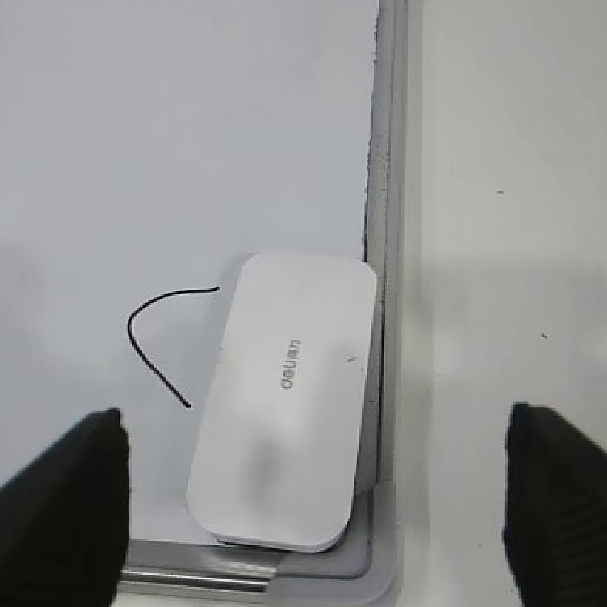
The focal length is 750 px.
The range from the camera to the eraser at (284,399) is 300 mm.
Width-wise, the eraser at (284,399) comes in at 63 mm.
